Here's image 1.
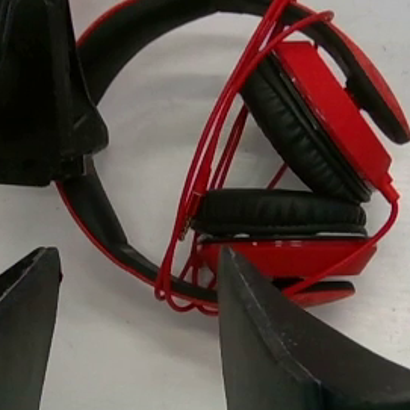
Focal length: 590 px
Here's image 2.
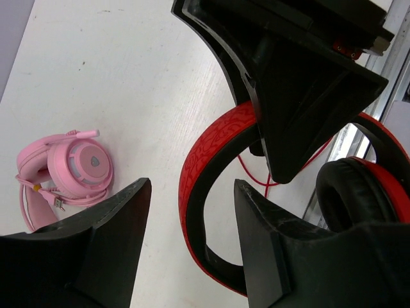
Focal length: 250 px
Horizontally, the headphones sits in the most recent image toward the left.
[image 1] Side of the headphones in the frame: right.
